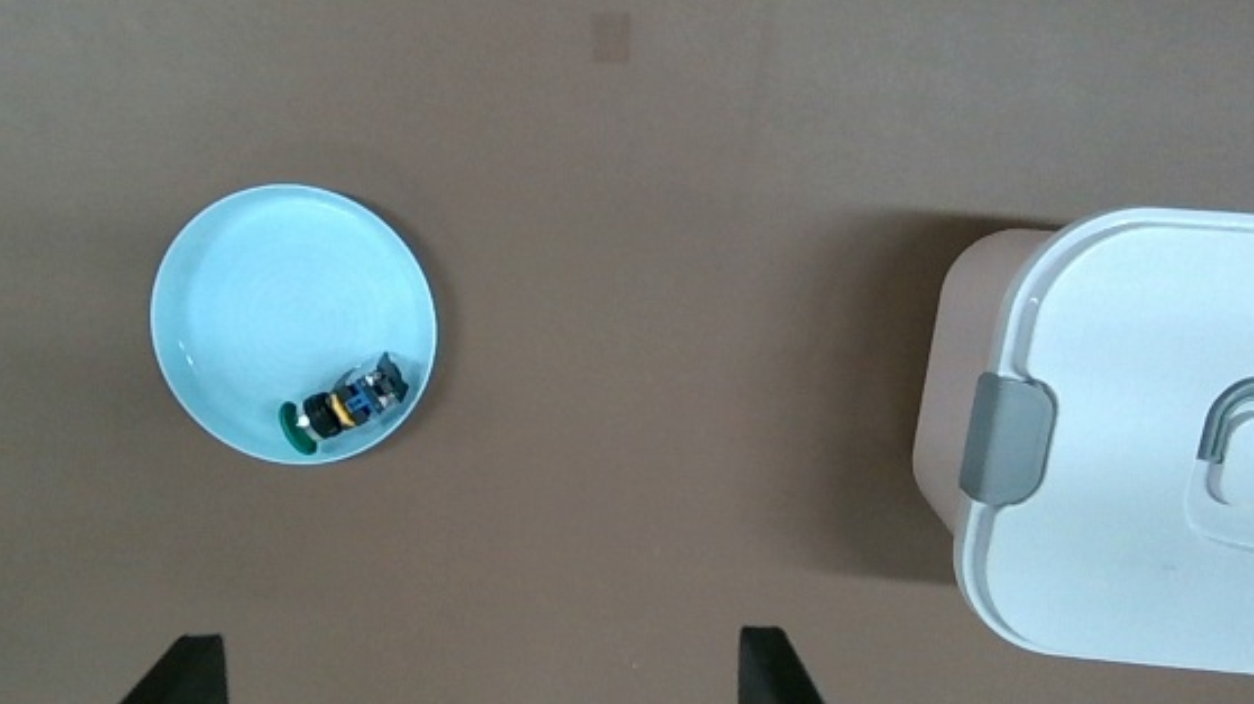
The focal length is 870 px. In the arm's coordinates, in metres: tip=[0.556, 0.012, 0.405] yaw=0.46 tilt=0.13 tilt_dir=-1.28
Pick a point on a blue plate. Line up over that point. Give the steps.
Blue plate: at (283, 285)
Spot straight below the gripper: (540, 278)
Error right in the picture ≈ -0.170 m
Error up in the picture ≈ -0.002 m
Picture right, in the arm's axes = (cos(yaw), sin(yaw)) = (cos(0.46), sin(0.46)) = (0.896, 0.444)
Picture up, in the arm's axes = (-sin(yaw), cos(yaw)) = (-0.444, 0.896)
Move = error right * picture right + error up * picture up = -0.170 * (0.896, 0.444) + (-0.002) * (-0.444, 0.896) = (-0.151, -0.077) m
Goal = tip + move = (0.556, 0.012) + (-0.151, -0.077) = (0.405, -0.065) m
Distance to move = sqrt((-0.151)^2 + (-0.077)^2) = 0.169 m
Lined up already (within 0.02 m)? 0.169 >= 0.02, so no
